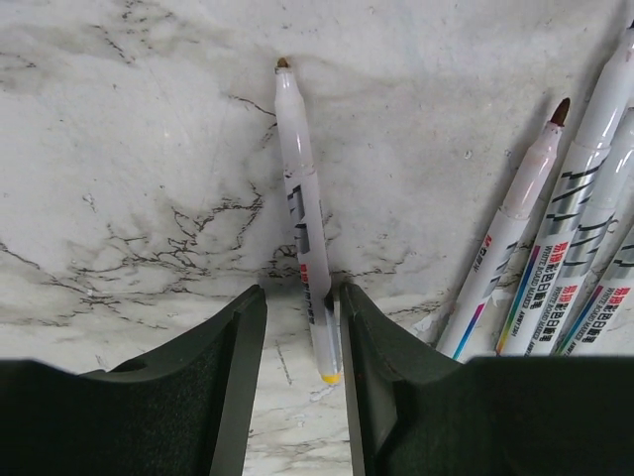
Of the two, the surface at (308,342) and the lone pen seen at (299,189), the farther is the surface at (308,342).
Along the camera's viewing axis, the surface at (542,18) is 9.7 centimetres out.
The camera sees the surface at (577,366) at a depth of 3.4 centimetres.
The surface at (307,260) is at a depth of 13.1 centimetres.
The distance from the camera to the surface at (198,369) is 7.2 centimetres.
